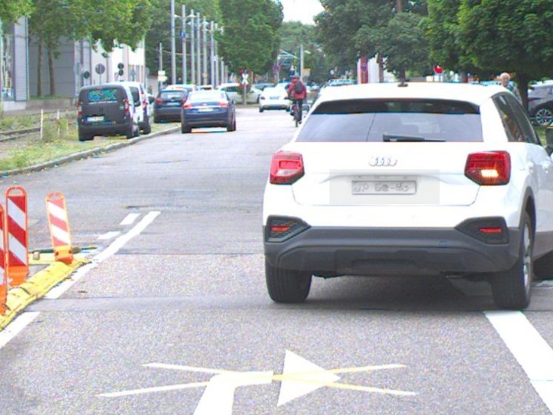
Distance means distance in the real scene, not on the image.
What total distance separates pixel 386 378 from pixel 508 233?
2.74 m

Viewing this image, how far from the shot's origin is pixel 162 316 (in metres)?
17.3

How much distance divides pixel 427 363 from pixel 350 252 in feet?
7.07

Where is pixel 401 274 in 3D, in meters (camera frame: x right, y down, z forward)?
(0.81, 0.43, 16.76)

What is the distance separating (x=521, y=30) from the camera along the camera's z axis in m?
63.9

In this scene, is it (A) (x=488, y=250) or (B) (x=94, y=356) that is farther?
(A) (x=488, y=250)

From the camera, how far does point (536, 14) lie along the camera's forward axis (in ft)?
208

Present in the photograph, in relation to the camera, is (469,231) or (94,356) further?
(469,231)

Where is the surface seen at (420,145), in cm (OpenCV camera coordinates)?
(93, -40, 1669)

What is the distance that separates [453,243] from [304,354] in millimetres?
1955

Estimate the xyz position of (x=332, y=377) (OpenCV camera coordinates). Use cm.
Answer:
(30, 90, 1384)

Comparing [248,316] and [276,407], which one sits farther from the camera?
[248,316]

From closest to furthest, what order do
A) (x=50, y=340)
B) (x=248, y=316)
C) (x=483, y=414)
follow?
1. (x=483, y=414)
2. (x=50, y=340)
3. (x=248, y=316)

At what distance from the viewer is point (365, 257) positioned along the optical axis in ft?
54.7

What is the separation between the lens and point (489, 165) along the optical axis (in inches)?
658

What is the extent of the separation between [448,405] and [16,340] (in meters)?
4.15

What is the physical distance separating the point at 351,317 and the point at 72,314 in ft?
6.29

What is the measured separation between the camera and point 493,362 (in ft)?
48.3

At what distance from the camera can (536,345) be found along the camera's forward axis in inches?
613

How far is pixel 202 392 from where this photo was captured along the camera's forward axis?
1317 centimetres

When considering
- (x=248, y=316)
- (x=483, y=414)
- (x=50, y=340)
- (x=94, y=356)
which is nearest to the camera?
(x=483, y=414)

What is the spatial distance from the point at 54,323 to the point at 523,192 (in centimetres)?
317

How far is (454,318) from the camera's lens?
55.2 ft
